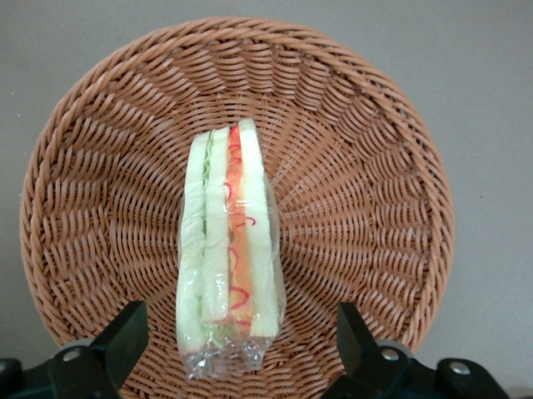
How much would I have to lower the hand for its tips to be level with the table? approx. 114 mm
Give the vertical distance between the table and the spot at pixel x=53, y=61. approx. 0 mm
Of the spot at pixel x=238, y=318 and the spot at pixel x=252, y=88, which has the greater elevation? the spot at pixel x=238, y=318
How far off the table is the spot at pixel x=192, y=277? approx. 117 mm
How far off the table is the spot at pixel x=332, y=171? approx. 17 mm
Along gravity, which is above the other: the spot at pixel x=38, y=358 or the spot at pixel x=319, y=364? the spot at pixel x=319, y=364
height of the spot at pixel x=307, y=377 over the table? approx. 38 mm
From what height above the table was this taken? approx. 270 mm
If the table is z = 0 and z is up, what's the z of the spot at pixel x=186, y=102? approx. 20 mm
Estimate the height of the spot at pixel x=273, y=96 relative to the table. approx. 17 mm
